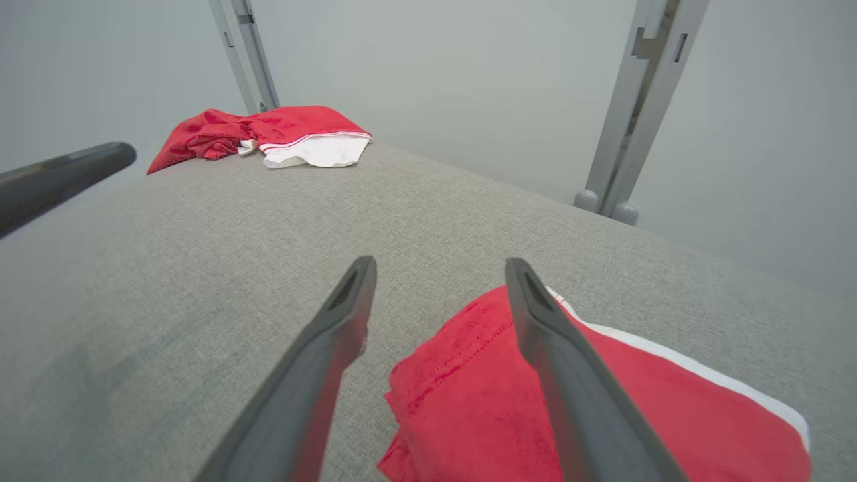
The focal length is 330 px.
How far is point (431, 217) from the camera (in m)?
0.325
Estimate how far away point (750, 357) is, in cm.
20.1
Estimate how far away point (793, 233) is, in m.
0.452
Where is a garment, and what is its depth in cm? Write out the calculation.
Position in the image: (308, 132)
Edges: (165, 142), (369, 134)
Apparent span = √((369 - 165)² + (142 - 134)²) = 204 px
Physical span ≈ 31.4 cm
Depth = focal length × physical span / apparent span = 330 × 31.4 / 204 = 50.8 cm
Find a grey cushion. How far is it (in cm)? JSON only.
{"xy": [171, 276], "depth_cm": 27.9}
